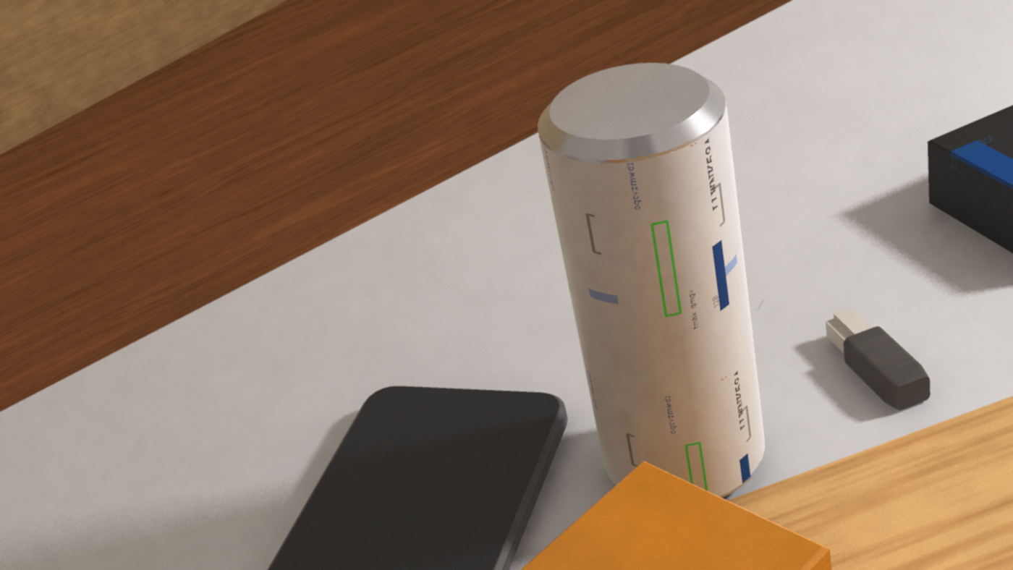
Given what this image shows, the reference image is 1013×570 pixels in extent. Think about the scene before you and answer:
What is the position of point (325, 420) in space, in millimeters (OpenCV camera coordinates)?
(-67, 50, 525)

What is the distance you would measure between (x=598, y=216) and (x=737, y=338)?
0.064 metres

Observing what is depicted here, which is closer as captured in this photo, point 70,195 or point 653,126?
point 653,126

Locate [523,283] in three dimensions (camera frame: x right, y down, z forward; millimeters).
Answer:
(7, 0, 576)

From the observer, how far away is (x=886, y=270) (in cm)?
53.6

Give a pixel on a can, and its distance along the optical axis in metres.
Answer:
(657, 271), 0.394 metres

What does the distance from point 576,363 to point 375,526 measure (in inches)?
4.27

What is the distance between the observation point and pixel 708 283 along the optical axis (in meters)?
0.402

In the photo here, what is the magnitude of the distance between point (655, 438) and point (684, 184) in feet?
0.288

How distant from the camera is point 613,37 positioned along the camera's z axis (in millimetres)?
2718

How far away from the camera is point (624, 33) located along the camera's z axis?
107.28 inches

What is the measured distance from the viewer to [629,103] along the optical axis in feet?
1.288

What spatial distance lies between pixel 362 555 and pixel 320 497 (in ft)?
0.114

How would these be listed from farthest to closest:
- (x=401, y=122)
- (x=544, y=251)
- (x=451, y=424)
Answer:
(x=401, y=122), (x=544, y=251), (x=451, y=424)

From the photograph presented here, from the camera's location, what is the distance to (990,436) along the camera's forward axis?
0.449 meters

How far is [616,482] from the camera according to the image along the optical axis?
1.490 feet

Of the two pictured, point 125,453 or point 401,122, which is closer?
point 125,453

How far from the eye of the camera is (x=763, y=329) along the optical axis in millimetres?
520
